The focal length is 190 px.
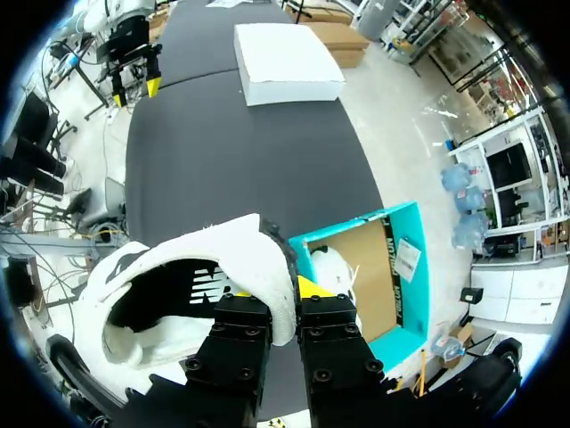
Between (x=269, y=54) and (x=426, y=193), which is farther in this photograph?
(x=426, y=193)

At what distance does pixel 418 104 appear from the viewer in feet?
6.021

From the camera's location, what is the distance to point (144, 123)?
1.356 feet

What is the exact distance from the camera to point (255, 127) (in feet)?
1.556

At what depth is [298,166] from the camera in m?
0.480

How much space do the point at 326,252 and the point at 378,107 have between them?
1.919 m

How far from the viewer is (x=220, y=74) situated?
1.584ft

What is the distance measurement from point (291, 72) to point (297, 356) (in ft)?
2.532

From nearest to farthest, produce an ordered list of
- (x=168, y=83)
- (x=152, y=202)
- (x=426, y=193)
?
(x=152, y=202) → (x=168, y=83) → (x=426, y=193)

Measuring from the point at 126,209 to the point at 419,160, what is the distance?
7.545ft

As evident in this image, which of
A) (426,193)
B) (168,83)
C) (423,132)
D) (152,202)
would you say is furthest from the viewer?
(423,132)

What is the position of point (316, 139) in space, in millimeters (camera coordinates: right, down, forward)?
(85, -199, 503)

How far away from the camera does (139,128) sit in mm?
408

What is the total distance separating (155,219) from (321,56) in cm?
68.7

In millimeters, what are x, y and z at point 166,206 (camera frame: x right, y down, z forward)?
(-299, -9, 401)

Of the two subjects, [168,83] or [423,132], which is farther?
[423,132]

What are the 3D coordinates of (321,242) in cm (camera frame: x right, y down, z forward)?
(8.4, 7.8, 45.3)

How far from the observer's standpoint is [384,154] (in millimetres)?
1513

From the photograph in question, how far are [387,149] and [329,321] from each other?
6.056 feet

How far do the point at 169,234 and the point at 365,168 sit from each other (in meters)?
0.567

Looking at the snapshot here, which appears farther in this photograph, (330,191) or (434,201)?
(434,201)

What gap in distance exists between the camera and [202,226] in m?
0.413

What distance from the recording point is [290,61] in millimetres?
423
